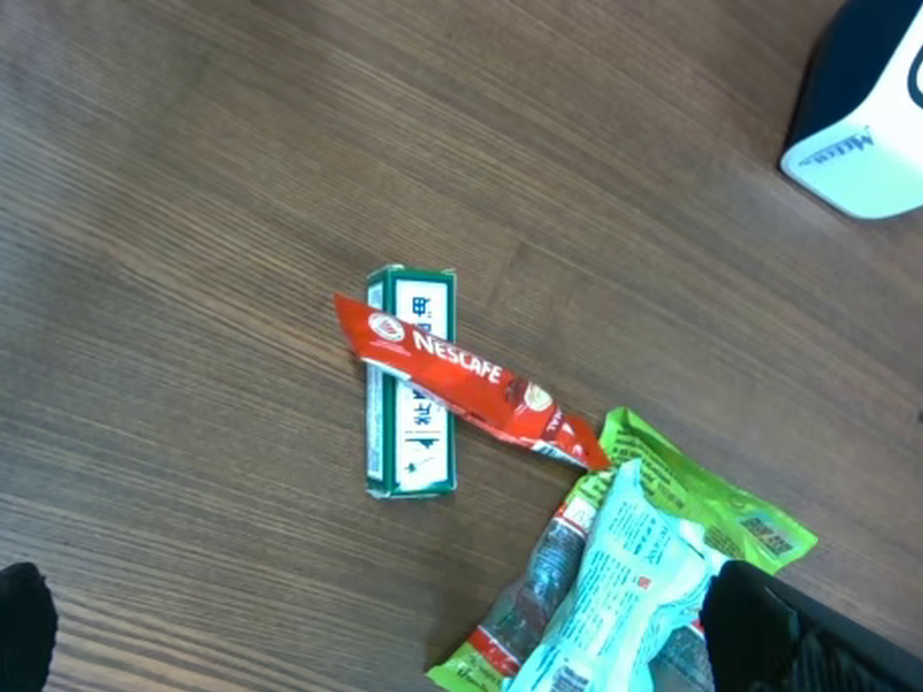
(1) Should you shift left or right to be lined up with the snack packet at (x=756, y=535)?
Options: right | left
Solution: right
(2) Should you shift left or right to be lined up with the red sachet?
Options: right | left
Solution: right
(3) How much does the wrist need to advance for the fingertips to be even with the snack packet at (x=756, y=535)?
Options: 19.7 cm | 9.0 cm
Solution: 19.7 cm
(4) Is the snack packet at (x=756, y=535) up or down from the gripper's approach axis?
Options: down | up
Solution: down
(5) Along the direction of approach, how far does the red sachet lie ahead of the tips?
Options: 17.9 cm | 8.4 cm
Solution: 17.9 cm
